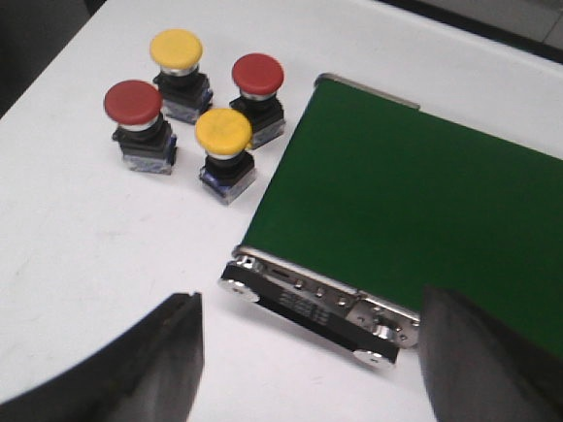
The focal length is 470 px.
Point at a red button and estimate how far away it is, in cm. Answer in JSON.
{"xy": [257, 73], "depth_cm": 34.8}
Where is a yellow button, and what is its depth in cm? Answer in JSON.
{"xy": [176, 48], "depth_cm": 35.0}
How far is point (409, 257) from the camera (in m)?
0.301
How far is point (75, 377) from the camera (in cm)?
7.5
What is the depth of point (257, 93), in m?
0.343
